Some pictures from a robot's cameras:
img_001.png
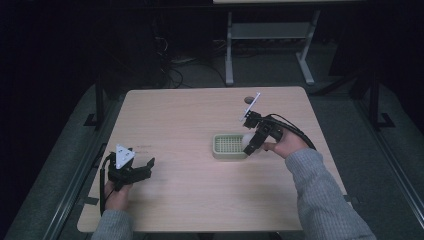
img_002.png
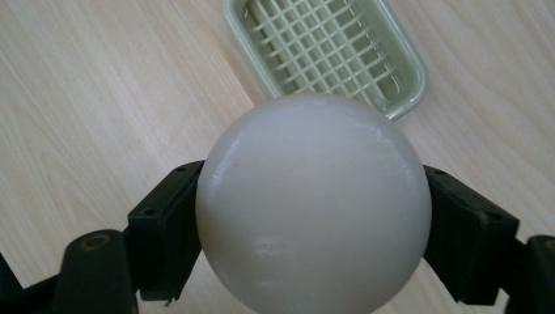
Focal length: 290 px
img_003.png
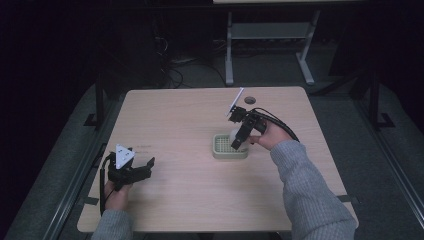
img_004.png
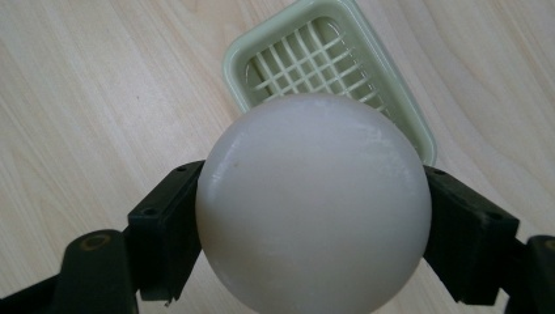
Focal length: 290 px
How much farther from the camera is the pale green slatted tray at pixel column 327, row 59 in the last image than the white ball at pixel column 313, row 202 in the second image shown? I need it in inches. 4.1
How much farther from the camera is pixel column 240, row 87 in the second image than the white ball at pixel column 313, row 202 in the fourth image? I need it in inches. 5.0
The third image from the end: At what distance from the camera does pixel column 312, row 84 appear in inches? 7.5
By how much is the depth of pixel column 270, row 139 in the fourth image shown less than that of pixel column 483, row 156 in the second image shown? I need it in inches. 4.8
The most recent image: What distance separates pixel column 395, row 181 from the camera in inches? 2.9
